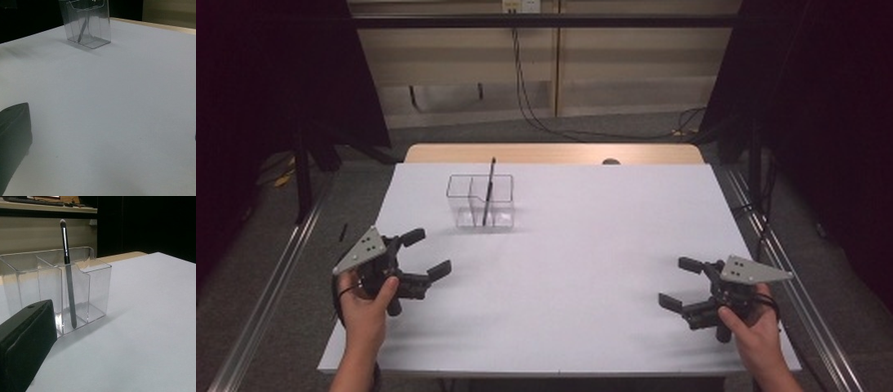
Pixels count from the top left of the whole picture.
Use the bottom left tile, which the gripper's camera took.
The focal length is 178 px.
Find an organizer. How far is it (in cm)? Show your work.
Position in the image: (86, 290)
Edges: (6, 297), (109, 287)
Span in the image = sqrt((109 - 6)^2 + (297 - 287)^2) = 103 px
Physical span: about 13.1 cm
Distance from the camera = focal length * physical span / span in the image = 178 * 13.1 / 103 = 22.6 cm
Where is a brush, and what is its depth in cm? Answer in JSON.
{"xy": [67, 273], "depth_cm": 20.4}
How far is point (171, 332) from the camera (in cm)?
28.2
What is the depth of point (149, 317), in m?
0.309
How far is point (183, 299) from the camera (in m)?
0.388
